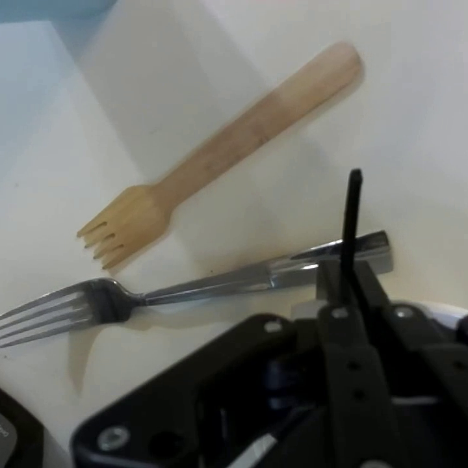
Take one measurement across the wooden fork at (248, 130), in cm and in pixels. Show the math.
Actual span ≈ 15.2 cm
Edges: (94, 249), (355, 50)
Apparent span = √((355 − 94)² + (249 − 50)²) = 328 px
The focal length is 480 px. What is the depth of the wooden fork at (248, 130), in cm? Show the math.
Depth = focal length × actual span ÷ apparent span = 480 × 15.2 ÷ 328 = 22.2 cm
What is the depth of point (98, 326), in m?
0.252
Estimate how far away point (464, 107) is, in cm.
18.2
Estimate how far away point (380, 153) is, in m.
0.194
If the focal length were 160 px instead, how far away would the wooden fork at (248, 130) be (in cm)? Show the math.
Depth = focal length × actual span ÷ apparent span = 160 × 15.2 ÷ 328 = 7.4 cm
